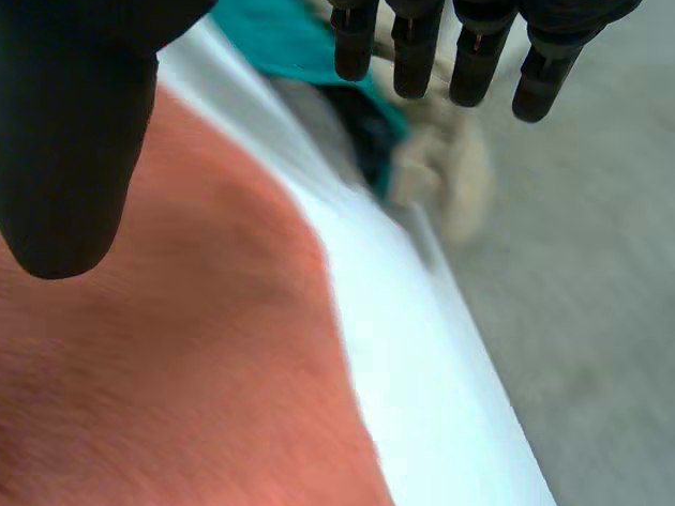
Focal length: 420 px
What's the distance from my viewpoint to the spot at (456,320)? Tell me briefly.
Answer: Roughly 61.4 cm.
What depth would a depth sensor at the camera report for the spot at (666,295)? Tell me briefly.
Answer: Estimated at 57.1 cm.
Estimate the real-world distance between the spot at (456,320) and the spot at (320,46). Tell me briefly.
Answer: 40.8 cm or so.
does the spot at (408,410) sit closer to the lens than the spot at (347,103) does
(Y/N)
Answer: Y
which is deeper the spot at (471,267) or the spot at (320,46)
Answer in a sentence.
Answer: I think the spot at (471,267).
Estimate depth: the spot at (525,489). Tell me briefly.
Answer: About 48.2 cm from the camera.
